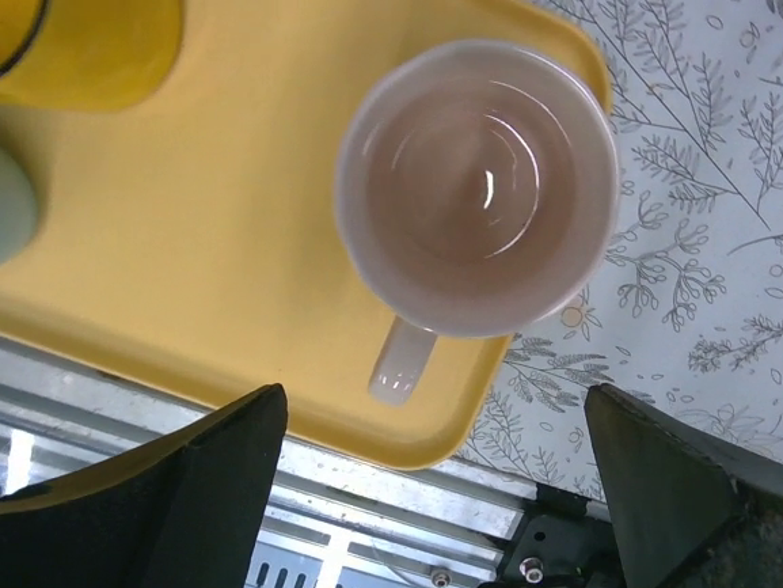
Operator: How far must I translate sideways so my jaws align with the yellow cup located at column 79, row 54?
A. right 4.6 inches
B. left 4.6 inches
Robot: B.
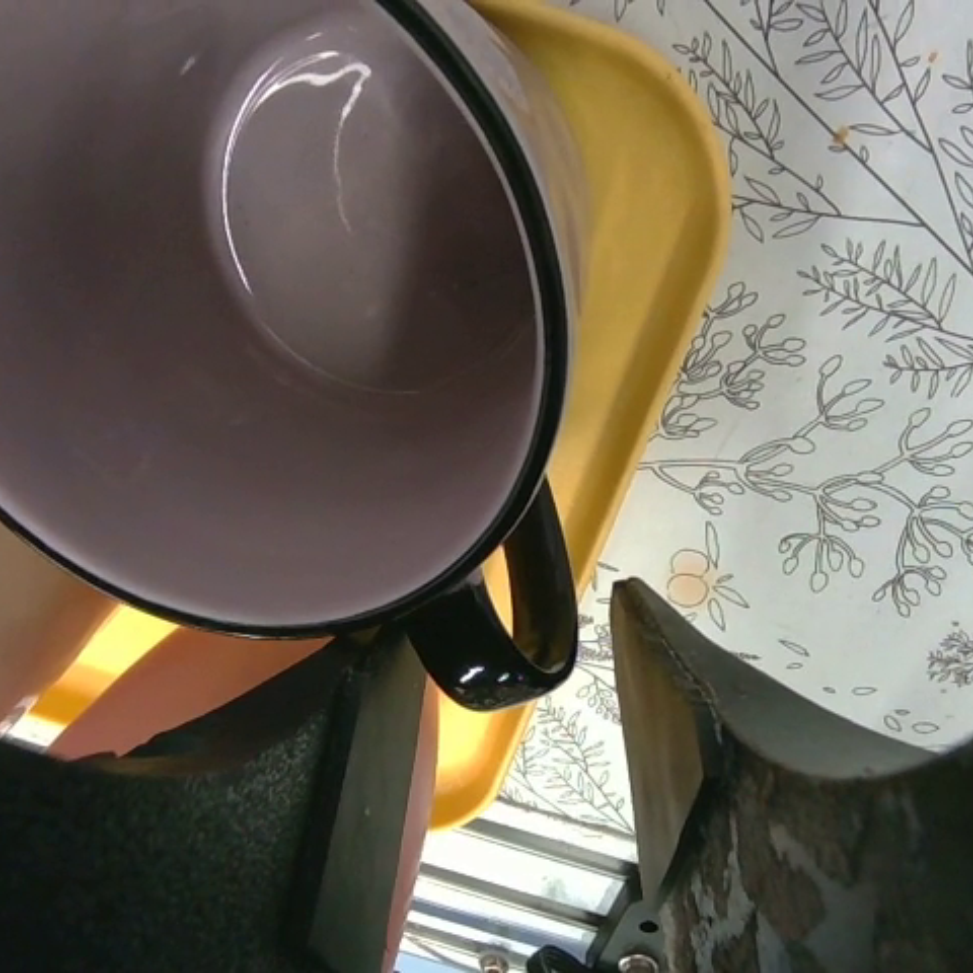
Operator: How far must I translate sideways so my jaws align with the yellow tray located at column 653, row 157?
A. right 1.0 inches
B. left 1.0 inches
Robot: A.
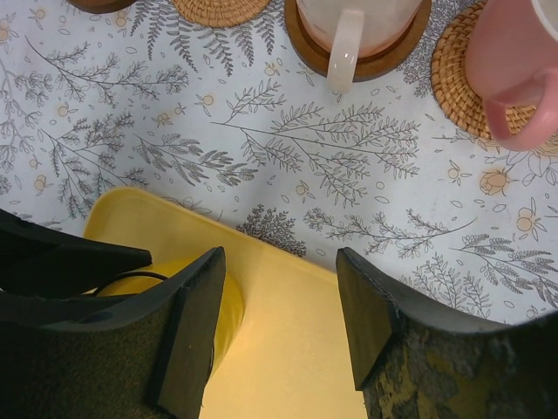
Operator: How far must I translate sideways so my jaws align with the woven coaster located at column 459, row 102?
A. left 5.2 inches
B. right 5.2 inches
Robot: B.
